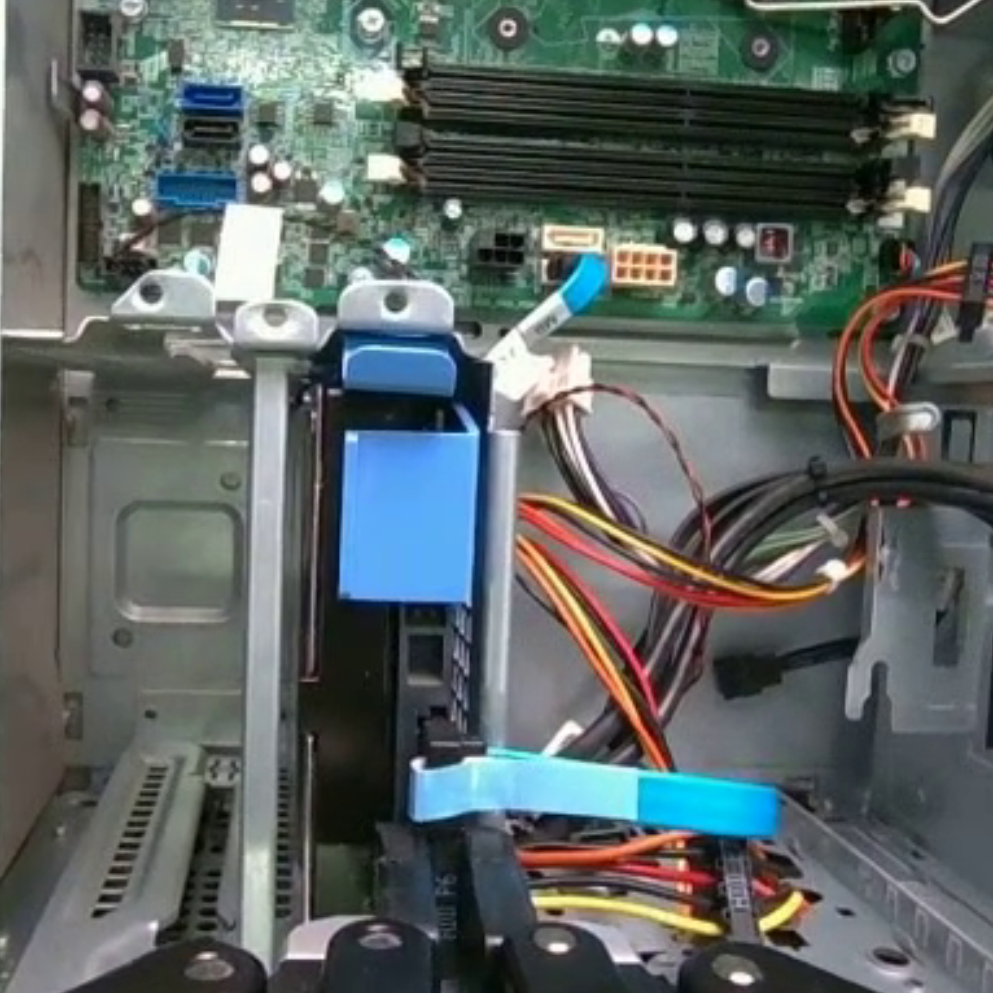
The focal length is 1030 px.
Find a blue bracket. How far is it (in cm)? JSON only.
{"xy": [504, 779], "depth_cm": 15.2}
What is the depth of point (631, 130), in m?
0.290
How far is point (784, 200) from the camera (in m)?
0.296
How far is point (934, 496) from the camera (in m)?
0.251
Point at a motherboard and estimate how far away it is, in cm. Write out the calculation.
Location: (475, 58)
Edge pixels: (79, 66), (916, 89)
Span in the image = √((916 - 79)² + (89 - 66)²) = 837 px
Physical span ≈ 24.1 cm
Distance from the camera = focal length × physical span / span in the image = 1030 × 24.1 / 837 = 29.7 cm
